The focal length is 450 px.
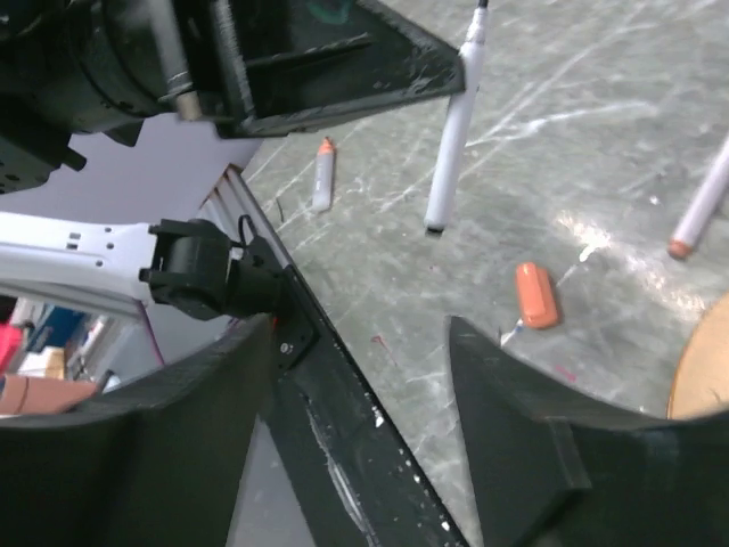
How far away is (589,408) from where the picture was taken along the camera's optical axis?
73 millimetres

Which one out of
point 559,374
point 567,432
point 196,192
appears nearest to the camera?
point 567,432

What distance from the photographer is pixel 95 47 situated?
0.187 meters

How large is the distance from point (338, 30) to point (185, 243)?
1.034 feet

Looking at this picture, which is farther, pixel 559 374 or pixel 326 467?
pixel 326 467

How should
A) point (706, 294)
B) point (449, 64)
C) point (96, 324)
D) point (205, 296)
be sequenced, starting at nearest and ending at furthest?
point (449, 64), point (706, 294), point (205, 296), point (96, 324)

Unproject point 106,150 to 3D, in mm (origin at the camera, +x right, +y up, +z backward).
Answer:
(-372, 167, -619)

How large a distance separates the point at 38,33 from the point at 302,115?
129 millimetres

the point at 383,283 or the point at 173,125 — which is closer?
the point at 383,283

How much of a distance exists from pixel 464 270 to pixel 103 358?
73.5cm

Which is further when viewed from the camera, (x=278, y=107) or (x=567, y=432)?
(x=278, y=107)

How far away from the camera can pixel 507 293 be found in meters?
0.346

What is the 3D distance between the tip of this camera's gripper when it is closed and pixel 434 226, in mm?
55

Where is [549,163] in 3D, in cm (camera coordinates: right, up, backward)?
(14.1, 8.6, -35.7)

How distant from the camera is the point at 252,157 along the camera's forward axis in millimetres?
732

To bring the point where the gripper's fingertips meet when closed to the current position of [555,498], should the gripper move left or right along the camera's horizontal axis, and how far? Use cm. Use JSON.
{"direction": "right", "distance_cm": 3.1}

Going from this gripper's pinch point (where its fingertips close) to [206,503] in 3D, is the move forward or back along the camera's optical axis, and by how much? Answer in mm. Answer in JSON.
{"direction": "back", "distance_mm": 52}

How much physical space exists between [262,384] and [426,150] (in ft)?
1.172

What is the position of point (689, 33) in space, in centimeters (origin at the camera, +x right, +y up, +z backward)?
(22.7, 17.0, -31.8)

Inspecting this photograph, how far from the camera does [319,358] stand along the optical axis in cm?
45.3

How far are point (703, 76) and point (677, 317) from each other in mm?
169

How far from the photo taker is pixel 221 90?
0.180 m

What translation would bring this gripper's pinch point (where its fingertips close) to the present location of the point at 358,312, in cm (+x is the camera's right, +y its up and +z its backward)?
(-0.9, -2.3, -29.4)

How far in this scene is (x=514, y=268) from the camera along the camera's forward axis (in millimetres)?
349

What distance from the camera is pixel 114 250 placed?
0.401 metres

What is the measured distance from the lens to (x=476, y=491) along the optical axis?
0.362 ft

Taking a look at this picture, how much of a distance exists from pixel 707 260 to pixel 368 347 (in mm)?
268
